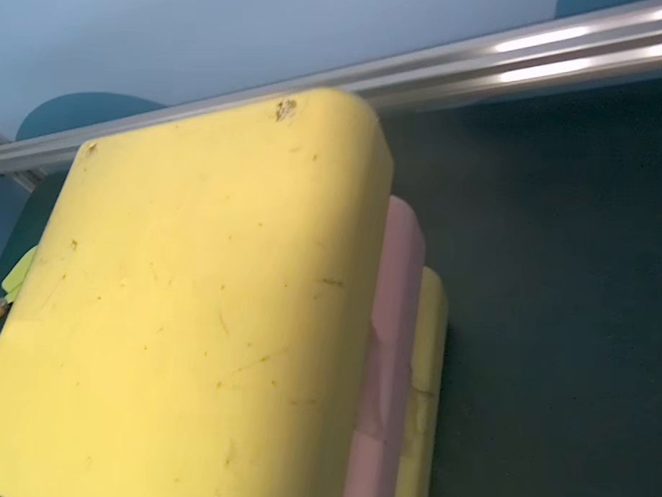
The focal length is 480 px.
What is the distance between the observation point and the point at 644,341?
0.349 metres

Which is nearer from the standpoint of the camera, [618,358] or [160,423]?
[160,423]

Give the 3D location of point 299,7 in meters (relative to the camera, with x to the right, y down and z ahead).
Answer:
(-0.033, -0.194, 0.453)

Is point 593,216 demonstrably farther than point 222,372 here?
Yes

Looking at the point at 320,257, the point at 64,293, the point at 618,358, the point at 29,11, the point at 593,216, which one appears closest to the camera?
the point at 320,257

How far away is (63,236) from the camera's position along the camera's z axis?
0.261 metres

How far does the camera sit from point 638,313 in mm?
360

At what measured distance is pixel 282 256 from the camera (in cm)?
19.5

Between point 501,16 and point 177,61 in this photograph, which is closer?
point 501,16

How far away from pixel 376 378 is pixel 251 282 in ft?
0.238

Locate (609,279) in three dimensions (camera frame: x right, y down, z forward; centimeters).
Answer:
(17.9, 2.3, 37.7)

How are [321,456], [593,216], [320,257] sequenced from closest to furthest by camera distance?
[321,456] → [320,257] → [593,216]

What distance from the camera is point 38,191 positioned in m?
0.760

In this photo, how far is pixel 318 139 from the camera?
21.9cm

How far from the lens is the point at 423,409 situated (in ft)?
1.053

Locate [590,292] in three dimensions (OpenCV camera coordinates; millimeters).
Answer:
(168, 31, 377)

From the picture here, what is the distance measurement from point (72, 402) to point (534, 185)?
37.6 cm

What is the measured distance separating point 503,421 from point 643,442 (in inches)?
2.76

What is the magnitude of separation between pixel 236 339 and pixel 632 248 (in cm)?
30.8

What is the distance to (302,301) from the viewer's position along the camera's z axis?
0.184 metres

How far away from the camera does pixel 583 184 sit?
422 mm

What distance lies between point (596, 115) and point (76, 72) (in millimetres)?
531

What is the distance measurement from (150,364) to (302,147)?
10.9 cm
